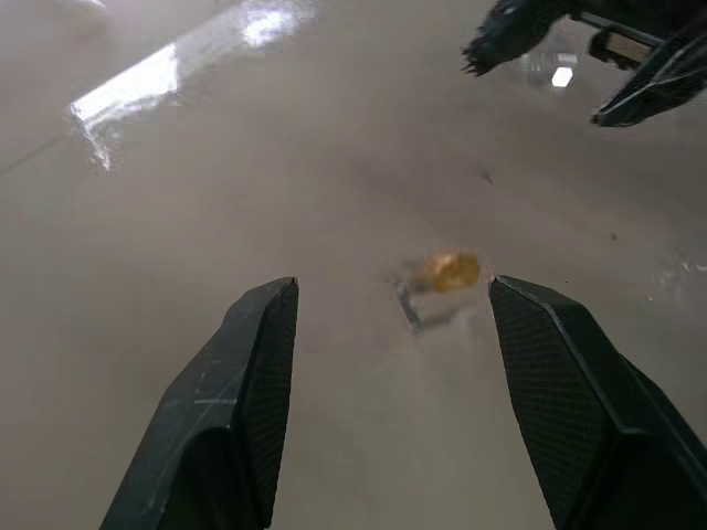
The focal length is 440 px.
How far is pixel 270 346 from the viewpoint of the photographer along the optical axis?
7.4 centimetres

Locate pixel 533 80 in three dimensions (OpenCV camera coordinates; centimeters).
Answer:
(10.1, -10.6, 24.5)

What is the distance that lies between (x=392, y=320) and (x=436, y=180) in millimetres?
76

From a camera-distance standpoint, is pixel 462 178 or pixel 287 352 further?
pixel 462 178

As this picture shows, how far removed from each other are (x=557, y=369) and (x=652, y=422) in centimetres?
1.5

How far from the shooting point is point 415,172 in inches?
8.15

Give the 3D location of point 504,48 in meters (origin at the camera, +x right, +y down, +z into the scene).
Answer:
(0.062, -0.091, 0.179)

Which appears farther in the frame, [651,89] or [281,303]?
[651,89]

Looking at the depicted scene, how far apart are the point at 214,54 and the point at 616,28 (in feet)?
0.638

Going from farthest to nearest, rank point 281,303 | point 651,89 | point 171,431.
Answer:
point 651,89
point 281,303
point 171,431

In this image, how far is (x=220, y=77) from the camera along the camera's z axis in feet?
0.752

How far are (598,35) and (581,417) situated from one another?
197 millimetres

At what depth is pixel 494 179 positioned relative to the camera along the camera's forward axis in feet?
0.698

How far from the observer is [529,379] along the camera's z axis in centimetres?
8.0

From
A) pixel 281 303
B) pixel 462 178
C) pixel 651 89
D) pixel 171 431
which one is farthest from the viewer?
pixel 462 178

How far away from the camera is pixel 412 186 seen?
0.665 feet

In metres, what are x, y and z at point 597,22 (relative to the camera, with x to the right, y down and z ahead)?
(0.104, -0.105, 0.185)

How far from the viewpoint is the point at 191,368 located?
0.067m

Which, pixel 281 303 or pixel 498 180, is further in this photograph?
pixel 498 180

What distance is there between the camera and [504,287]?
0.096 meters

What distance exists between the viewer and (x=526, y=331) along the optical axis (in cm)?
8.3

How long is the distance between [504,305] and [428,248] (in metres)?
0.093
